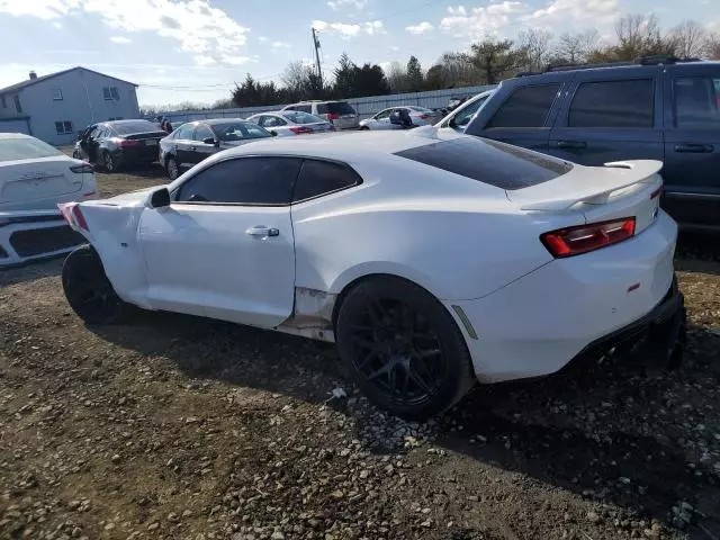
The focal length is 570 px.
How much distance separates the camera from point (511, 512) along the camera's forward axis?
7.77 ft

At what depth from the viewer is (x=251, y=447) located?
2.93m

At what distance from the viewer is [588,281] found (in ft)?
8.20

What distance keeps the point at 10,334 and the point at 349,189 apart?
10.9ft

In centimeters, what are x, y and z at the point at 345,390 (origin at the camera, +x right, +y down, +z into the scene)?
(-8, 72, 341)

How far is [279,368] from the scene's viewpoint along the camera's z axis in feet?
12.3

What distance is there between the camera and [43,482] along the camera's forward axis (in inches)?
110

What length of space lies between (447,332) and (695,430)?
129 centimetres

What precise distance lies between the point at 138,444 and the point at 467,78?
49695mm

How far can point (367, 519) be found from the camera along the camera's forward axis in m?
2.39

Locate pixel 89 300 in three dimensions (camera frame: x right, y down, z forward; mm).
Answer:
(-2264, 259, 4797)

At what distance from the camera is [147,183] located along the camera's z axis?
14305 millimetres

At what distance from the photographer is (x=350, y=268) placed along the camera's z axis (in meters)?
3.02

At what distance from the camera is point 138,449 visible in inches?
118

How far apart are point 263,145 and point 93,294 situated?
213cm

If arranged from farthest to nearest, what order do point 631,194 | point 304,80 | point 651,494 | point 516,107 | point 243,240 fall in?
point 304,80 > point 516,107 > point 243,240 > point 631,194 > point 651,494

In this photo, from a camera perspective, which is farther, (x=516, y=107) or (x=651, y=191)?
(x=516, y=107)

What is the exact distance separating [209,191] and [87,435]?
1696 mm

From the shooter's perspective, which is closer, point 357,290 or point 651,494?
point 651,494

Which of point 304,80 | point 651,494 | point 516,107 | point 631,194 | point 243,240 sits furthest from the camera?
point 304,80

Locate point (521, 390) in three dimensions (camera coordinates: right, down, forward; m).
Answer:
(0.91, 0.68, 3.23)

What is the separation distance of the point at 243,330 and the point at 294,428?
1.44 m
